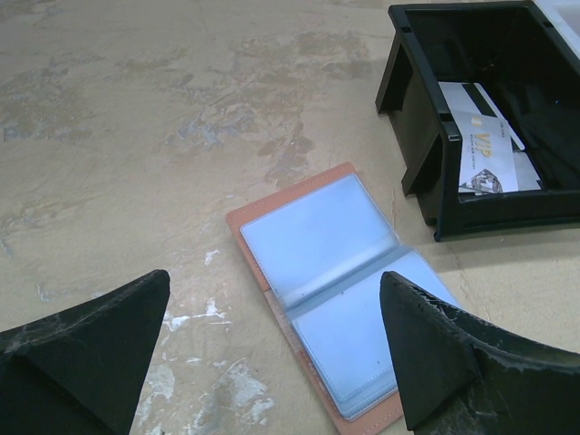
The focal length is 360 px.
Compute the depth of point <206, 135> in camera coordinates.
30.7 cm
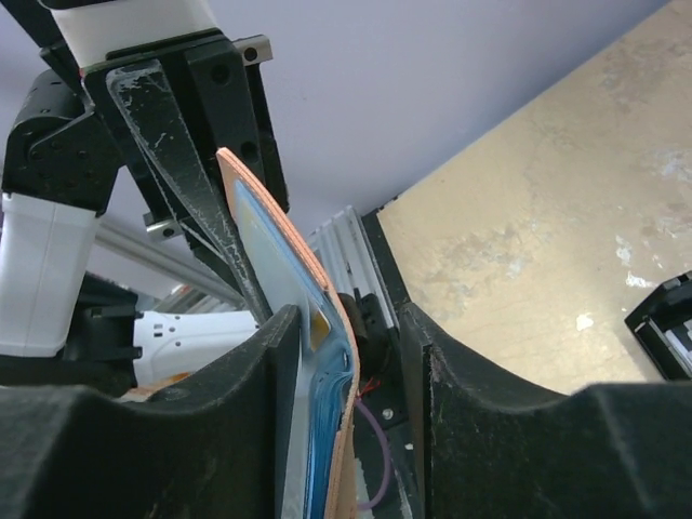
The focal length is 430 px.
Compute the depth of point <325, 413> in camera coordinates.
13.7 cm
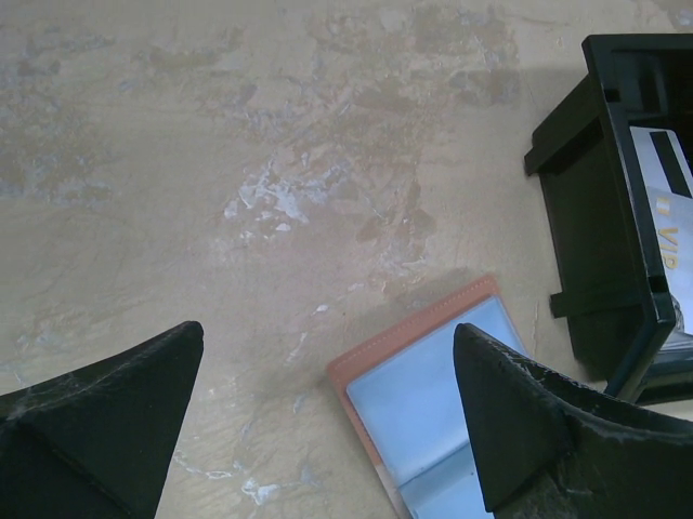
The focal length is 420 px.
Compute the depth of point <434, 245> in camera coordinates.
25.3 cm
